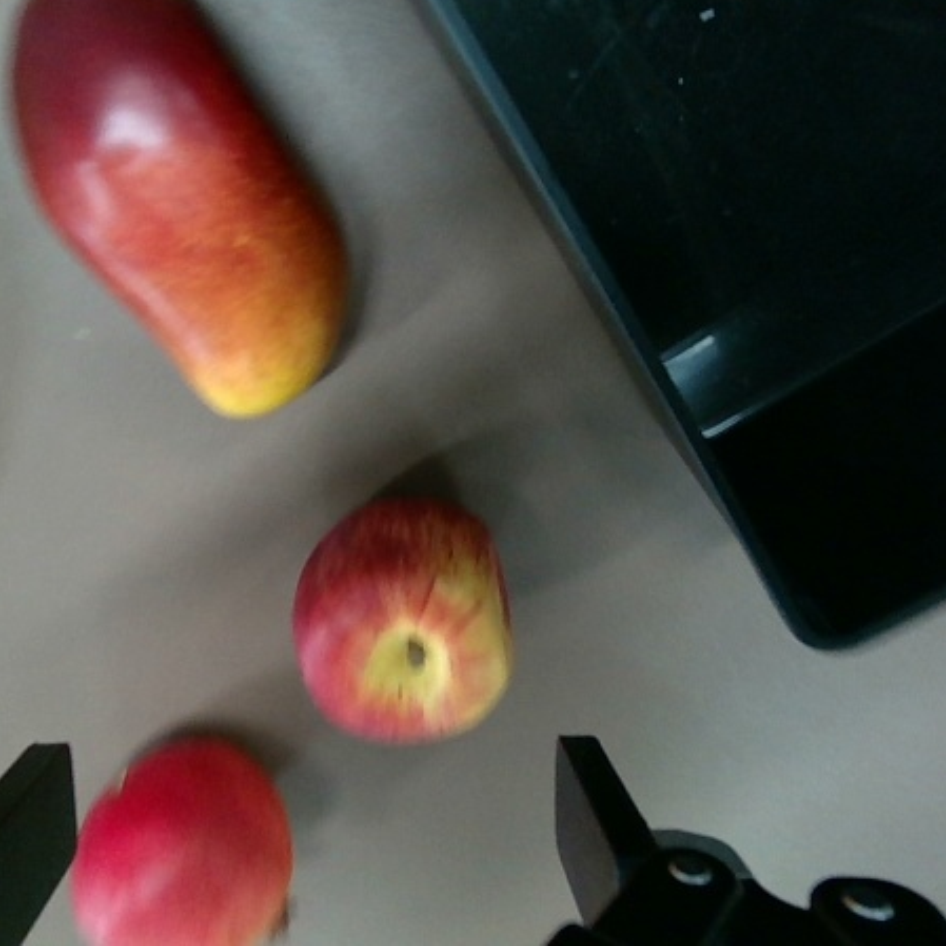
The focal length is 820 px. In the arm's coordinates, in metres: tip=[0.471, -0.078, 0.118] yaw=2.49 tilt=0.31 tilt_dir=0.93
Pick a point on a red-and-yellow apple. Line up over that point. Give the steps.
Red-and-yellow apple: at (403, 620)
Going straight down, the gripper lands at: (333, 545)
Offset right in the picture ~ 0.020 m
Offset up in the picture ~ -0.013 m
Picture right, in the arm's axes = (cos(yaw), sin(yaw)) = (cos(2.49), sin(2.49)) = (-0.795, 0.606)
Picture up, in the arm's axes = (-sin(yaw), cos(yaw)) = (-0.606, -0.795)
Move = offset right * picture right + offset up * picture up = 0.020 * (-0.795, 0.606) + (-0.013) * (-0.606, -0.795) = (-0.008, 0.022) m
New position = tip + move = (0.471, -0.078) + (-0.008, 0.022) = (0.463, -0.056) m
Length of the move = sqrt((-0.008)**2 + 0.022**2) = 0.023 m
Lined up before moving (within 0.02 m)? 0.023 >= 0.02, so no
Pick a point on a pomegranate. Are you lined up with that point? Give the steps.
Pomegranate: at (182, 871)
Going straight down, the gripper lands at: (333, 545)
Offset right in the picture ~ -0.053 m
Offset up in the picture ~ -0.108 m
Picture right, in the arm's axes = (cos(yaw), sin(yaw)) = (cos(2.49), sin(2.49)) = (-0.795, 0.606)
Picture up, in the arm's axes = (-sin(yaw), cos(yaw)) = (-0.606, -0.795)
Move = offset right * picture right + offset up * picture up = -0.053 * (-0.795, 0.606) + (-0.108) * (-0.606, -0.795) = (0.108, 0.054) m
New position = tip + move = (0.471, -0.078) + (0.108, 0.054) = (0.579, -0.024) m
Length of the move = sqrt(0.108**2 + 0.054**2) = 0.121 m
Lined up (within 0.02 m)? 0.121 >= 0.02, so no
